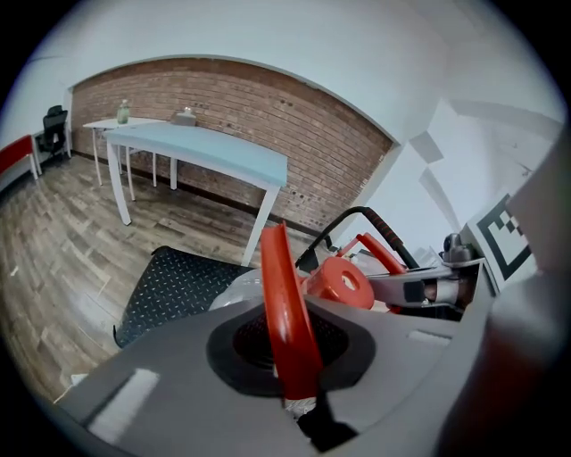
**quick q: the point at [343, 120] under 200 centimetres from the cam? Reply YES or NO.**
YES

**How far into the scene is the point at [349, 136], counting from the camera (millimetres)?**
about 1027 millimetres

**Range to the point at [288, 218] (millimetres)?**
about 1577 millimetres

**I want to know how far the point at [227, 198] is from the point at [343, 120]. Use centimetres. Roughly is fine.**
about 139 centimetres

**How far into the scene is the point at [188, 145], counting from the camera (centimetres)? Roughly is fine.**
about 47 centimetres

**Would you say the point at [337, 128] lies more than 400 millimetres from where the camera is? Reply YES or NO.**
YES

